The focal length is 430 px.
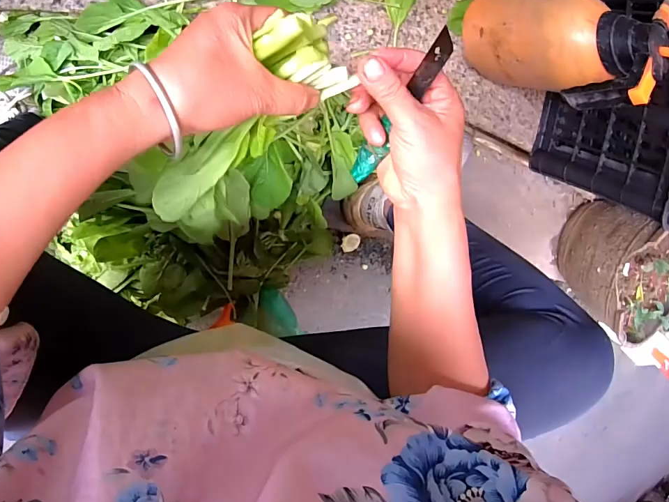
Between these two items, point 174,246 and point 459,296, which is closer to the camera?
point 459,296

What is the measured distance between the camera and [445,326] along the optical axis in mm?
314

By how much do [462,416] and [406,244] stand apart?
13.3 cm

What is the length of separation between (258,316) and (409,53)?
1.249 ft

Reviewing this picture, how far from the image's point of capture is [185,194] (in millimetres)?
300

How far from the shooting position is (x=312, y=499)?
0.155 meters

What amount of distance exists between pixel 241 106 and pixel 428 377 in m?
0.237

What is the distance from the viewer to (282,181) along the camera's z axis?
0.491 m

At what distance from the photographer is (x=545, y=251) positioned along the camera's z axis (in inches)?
37.01

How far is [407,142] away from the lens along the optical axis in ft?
0.884

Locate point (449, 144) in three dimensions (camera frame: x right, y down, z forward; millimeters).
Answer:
(78, -72, 277)

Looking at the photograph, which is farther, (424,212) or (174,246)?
(174,246)

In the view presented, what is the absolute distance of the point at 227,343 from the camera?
0.341 metres

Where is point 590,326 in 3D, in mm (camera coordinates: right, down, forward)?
(283, 77, 405)

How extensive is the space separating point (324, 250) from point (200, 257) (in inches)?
8.30

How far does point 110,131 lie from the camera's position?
7.00 inches

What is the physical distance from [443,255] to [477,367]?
0.334 ft

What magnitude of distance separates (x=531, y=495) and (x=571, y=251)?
33.38 inches

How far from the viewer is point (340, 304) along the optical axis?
892 millimetres

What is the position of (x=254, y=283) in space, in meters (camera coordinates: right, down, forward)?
(-0.097, 0.040, 0.516)
